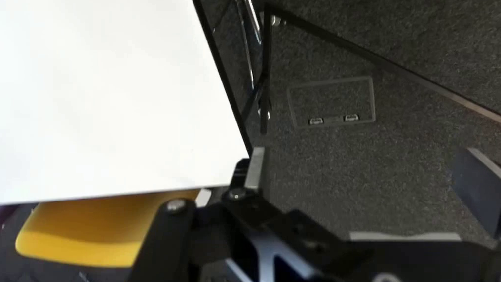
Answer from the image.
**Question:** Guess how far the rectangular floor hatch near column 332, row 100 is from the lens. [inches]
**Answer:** The rectangular floor hatch near column 332, row 100 sits 54.2 in from the camera.

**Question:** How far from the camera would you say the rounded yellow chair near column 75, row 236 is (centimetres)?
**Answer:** Seen from the camera, the rounded yellow chair near column 75, row 236 lies at a depth of 86.3 cm.

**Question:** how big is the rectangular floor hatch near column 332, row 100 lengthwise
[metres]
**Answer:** The longest visible dimension of the rectangular floor hatch near column 332, row 100 is 0.348 m.

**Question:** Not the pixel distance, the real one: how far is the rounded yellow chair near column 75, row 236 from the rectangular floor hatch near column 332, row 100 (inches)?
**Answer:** The segment joining the rounded yellow chair near column 75, row 236 and the rectangular floor hatch near column 332, row 100 has a length of 37.7 in.

